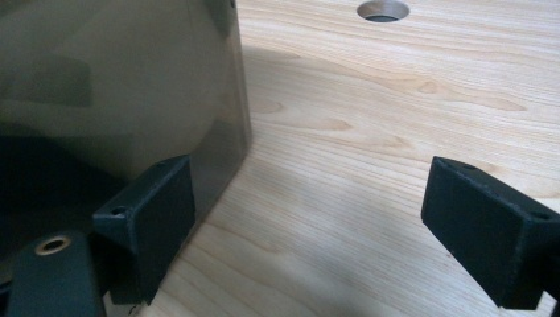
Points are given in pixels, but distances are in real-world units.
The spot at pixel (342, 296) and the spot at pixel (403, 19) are 254 mm apart.
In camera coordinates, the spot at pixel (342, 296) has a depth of 126 mm.
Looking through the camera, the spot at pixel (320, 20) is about 282 mm away.
